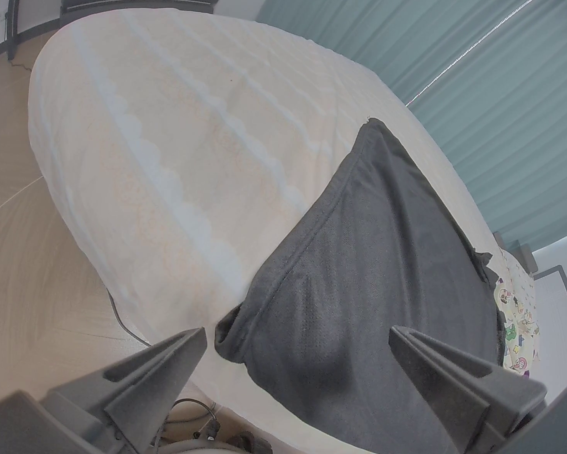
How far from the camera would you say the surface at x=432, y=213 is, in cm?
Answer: It's 30 centimetres away.
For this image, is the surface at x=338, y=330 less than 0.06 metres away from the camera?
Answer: No
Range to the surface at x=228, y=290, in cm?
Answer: 11 centimetres from the camera.
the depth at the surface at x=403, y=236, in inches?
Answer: It's 8 inches away.
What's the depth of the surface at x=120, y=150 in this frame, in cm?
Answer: It's roughly 11 centimetres from the lens.
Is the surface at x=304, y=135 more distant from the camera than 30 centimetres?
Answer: No
